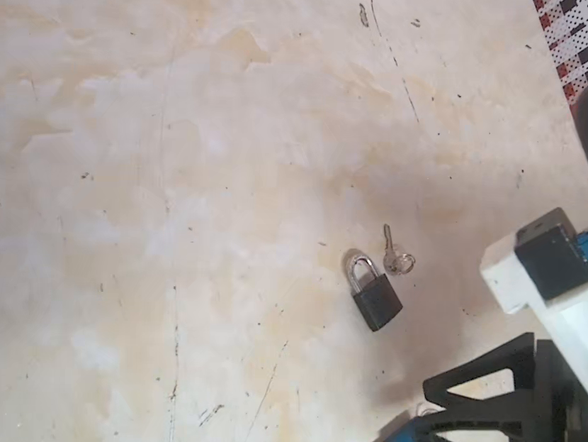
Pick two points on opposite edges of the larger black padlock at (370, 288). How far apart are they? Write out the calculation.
True size ≈ 5.3 cm
Edges: (351, 253), (388, 321)
Size in pixels = sqrt((388 - 351)^2 + (321 - 253)^2) = 77 px
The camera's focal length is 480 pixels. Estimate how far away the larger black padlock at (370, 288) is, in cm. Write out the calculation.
Distance = focal length * true size / size in pixels = 480 * 5.3 / 77 = 33.0 cm
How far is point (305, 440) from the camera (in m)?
0.29
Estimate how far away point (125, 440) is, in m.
0.23
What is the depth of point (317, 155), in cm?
35.5
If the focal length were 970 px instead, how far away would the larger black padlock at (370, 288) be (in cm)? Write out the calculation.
Distance = focal length * true size / size in pixels = 970 * 5.3 / 77 = 66.8 cm
